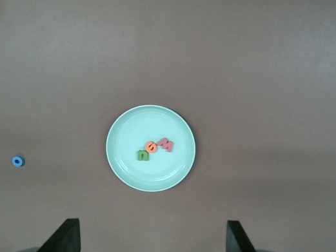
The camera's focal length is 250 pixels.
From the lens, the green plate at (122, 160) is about 58 cm away.
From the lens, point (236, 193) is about 59 cm away.
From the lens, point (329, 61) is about 53 cm away.
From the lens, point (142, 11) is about 53 cm away.
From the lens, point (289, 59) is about 53 cm away.
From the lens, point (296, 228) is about 59 cm away.
